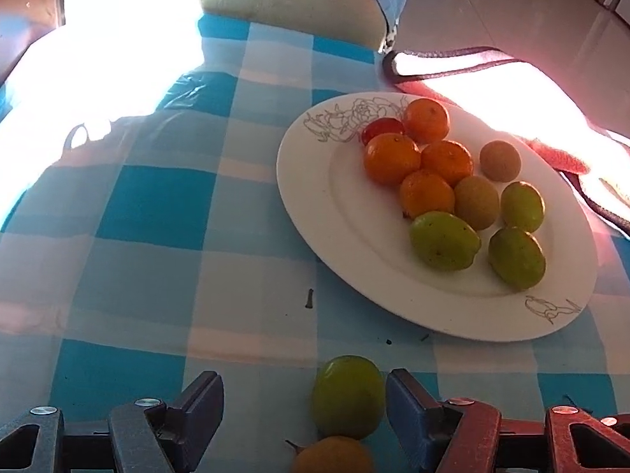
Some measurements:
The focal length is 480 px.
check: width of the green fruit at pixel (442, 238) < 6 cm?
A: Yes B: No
A
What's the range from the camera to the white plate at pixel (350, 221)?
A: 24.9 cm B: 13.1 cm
A
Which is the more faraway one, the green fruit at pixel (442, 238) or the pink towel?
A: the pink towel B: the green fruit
A
